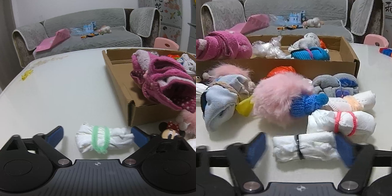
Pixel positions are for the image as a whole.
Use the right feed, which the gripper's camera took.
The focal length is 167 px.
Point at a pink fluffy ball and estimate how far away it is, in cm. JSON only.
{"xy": [279, 96], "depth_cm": 16.2}
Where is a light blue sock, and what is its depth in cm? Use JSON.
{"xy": [221, 103], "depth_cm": 15.7}
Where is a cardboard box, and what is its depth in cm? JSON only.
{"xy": [262, 65], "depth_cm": 25.6}
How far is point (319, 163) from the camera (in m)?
0.14
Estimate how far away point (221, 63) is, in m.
0.26
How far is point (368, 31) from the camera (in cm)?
107.4
